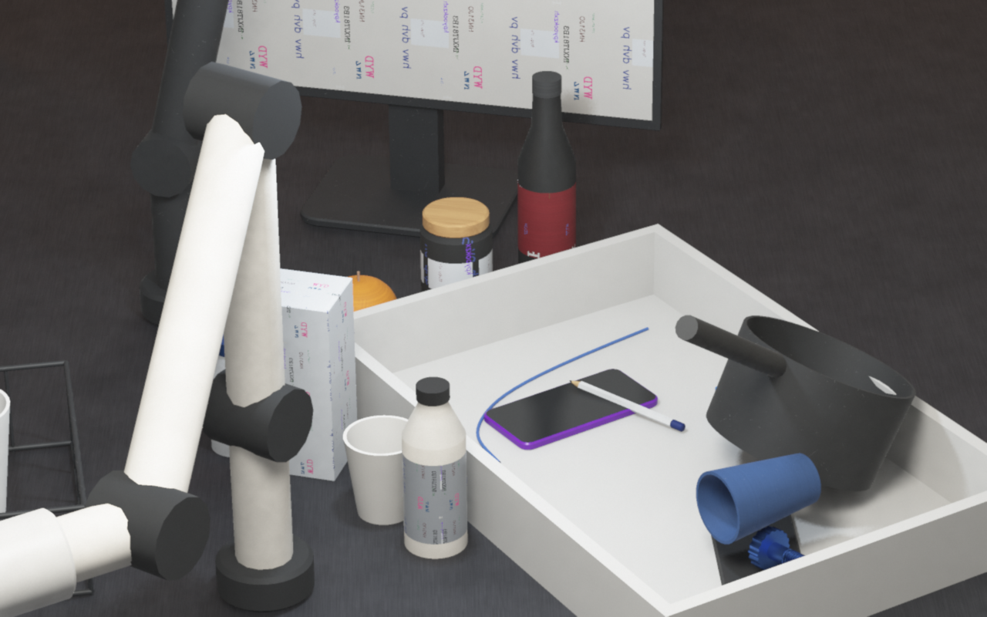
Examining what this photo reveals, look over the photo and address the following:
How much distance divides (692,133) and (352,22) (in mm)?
460

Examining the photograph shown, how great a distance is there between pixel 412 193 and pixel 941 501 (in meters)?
0.81

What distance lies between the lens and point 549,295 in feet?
10.08

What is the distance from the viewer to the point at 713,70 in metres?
3.66

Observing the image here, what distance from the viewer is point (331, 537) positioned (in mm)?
2744

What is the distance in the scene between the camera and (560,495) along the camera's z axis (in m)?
2.80

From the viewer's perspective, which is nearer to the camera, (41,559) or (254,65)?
(41,559)

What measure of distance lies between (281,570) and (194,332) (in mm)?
371

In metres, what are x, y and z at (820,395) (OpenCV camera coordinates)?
(0.289, 0.077, 2.698)

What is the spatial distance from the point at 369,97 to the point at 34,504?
708mm

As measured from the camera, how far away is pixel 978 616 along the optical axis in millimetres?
2623

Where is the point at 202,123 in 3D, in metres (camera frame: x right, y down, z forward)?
(-0.233, -0.148, 2.444)

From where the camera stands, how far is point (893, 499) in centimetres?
278.7

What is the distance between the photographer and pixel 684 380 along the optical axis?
9.795ft

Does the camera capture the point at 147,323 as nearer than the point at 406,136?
Yes

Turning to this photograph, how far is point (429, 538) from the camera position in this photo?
2702 millimetres

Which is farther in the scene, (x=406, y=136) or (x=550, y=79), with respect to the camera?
(x=406, y=136)

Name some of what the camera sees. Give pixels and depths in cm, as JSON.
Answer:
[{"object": "cup", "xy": [755, 494], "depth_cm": 262.6}, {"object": "bolt", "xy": [771, 548], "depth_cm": 265.2}]
